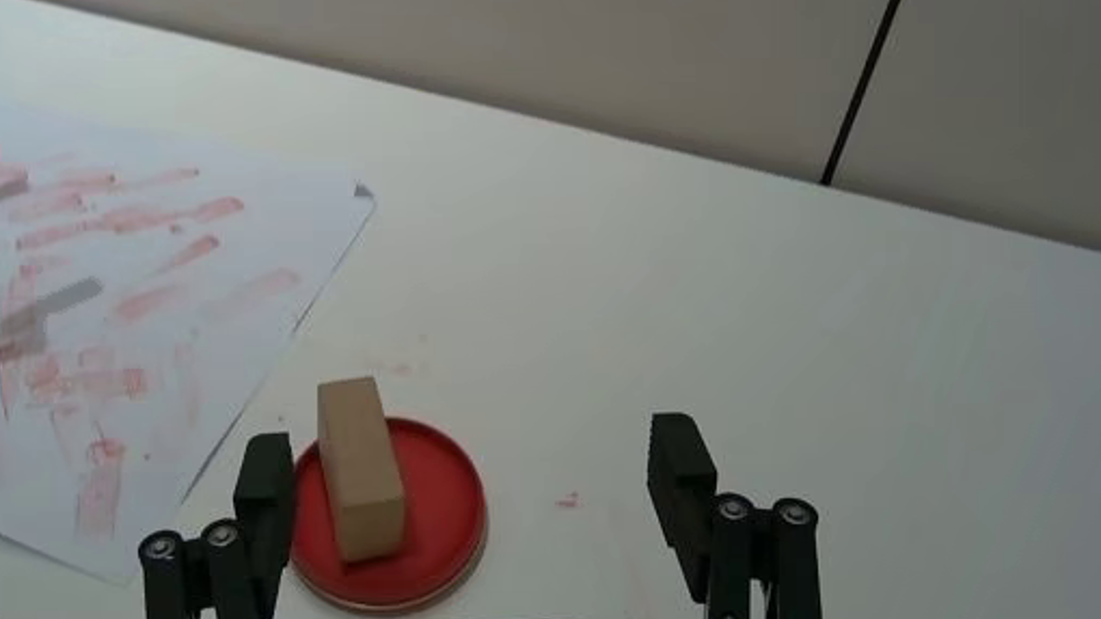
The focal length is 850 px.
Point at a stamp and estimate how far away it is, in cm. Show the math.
Location: (357, 464)
Edge pixels: (344, 381), (377, 557)
Size in pixels = √((377 - 344)² + (557 - 381)²) = 179 px
Real size ≈ 5.2 cm
Depth = focal length · real size / size in pixels = 850 · 5.2 / 179 = 24.7 cm
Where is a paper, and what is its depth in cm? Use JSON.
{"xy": [22, 296], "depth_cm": 34.2}
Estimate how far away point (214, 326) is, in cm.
33.4
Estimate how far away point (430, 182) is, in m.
0.407
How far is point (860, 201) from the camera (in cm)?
40.8
